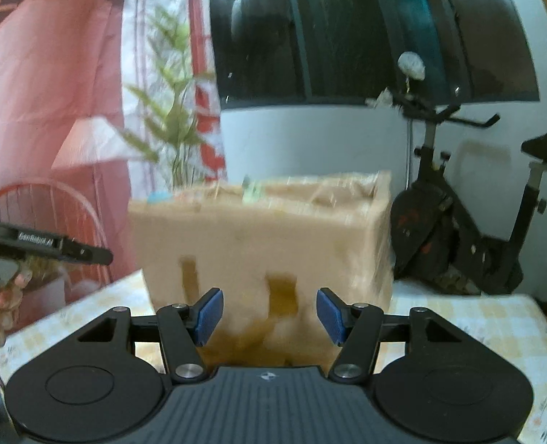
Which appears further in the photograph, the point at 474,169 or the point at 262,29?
the point at 262,29

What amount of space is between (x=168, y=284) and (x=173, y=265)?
3.5 cm

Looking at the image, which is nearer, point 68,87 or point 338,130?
point 68,87

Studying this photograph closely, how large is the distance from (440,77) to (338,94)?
2.322 feet

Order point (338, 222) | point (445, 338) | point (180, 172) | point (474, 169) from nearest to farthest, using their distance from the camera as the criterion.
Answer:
point (445, 338), point (338, 222), point (180, 172), point (474, 169)

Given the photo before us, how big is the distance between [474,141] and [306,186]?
1221 millimetres

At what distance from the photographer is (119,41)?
0.56 m

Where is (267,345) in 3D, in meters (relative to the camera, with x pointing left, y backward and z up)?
(0.005, -0.238, -0.117)

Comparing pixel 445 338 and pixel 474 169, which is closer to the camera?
pixel 445 338

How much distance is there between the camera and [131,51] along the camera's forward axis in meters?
0.60

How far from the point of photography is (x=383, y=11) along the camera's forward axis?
1.39m

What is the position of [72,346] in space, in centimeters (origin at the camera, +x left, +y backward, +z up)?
(5.5, -5.3, -3.4)

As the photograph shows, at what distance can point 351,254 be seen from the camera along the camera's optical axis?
18.2 cm

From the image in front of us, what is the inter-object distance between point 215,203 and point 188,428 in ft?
0.67

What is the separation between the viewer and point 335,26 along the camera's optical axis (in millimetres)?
1412

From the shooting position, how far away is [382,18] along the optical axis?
1.43 meters

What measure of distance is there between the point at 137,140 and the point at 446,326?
78.8 centimetres

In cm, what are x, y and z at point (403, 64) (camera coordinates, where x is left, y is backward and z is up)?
(-82.9, -136.7, 100.5)

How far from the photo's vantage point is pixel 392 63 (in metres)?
1.52

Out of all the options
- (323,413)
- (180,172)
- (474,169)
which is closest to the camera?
(323,413)

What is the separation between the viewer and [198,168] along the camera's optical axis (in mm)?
869

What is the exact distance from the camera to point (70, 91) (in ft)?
1.56

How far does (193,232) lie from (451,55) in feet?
5.89
